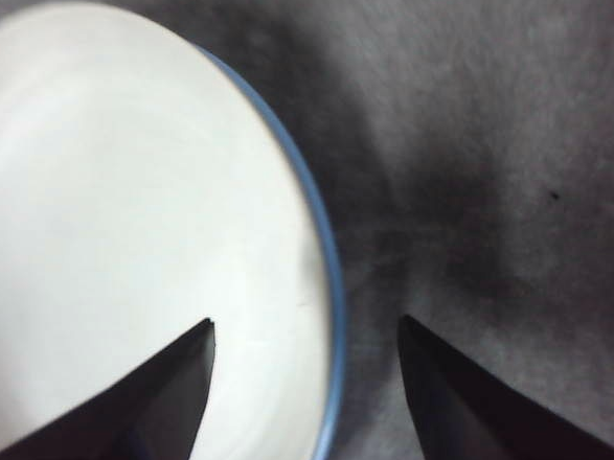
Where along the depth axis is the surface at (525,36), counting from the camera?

12.8 centimetres

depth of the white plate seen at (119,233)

18.4 centimetres

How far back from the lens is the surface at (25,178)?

20.6 centimetres

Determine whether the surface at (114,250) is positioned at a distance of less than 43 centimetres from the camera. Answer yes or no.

yes

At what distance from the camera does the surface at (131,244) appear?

18.1 centimetres

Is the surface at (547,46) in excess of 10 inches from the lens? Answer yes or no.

no

